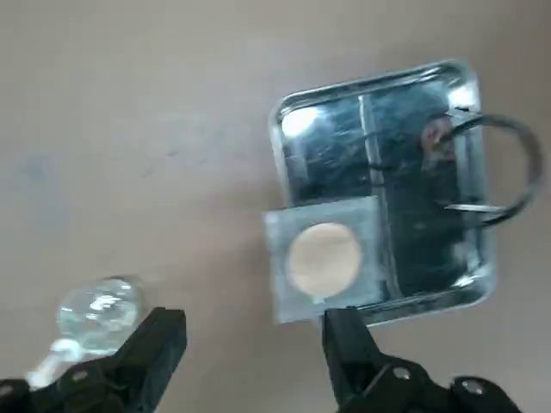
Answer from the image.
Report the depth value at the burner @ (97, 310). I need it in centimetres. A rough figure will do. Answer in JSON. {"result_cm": 39}
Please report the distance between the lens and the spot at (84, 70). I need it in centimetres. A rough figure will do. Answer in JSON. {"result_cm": 34}
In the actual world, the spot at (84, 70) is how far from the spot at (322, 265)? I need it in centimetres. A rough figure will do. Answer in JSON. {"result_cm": 32}
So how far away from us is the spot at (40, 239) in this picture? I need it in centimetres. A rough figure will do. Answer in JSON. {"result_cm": 37}
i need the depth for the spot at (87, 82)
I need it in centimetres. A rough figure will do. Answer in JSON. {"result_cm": 34}
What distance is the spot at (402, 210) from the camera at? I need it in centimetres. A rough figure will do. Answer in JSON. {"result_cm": 37}
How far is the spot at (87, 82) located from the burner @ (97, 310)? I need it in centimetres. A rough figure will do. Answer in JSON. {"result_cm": 26}
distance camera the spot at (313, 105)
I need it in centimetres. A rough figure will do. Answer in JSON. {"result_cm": 35}
